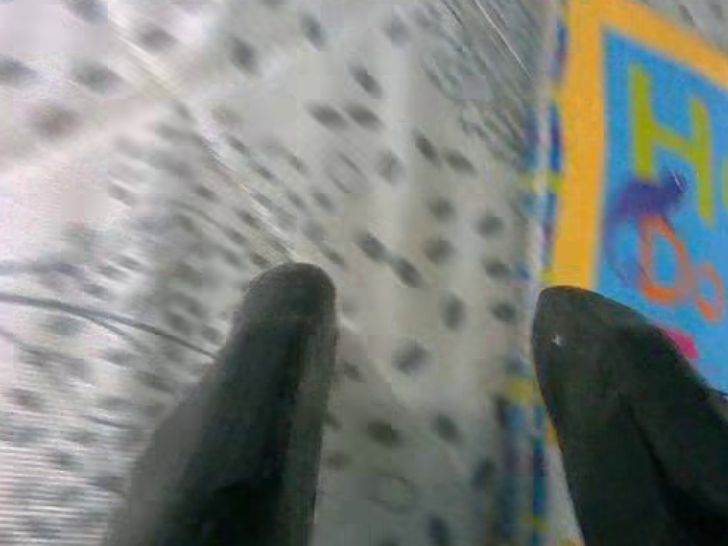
Point <523, 36> or point <330, 258>: which one is nearer the camera? Answer: Point <330, 258>.
How far would I have to move to get from point <332, 154> to point <467, 21> in a straight line in metres? Answer: 0.058 m.
Depth of point <111, 418> from the viewer in metres? Answer: 0.106 m.
Looking at this photo, what's the depth of point <467, 21> in metres? Answer: 0.157 m.
Quick one: depth of point <406, 220> in metres? Answer: 0.136 m.
Quick sanity check: point <332, 154> more than 0.07 m out from the camera? Answer yes or no. Answer: Yes.
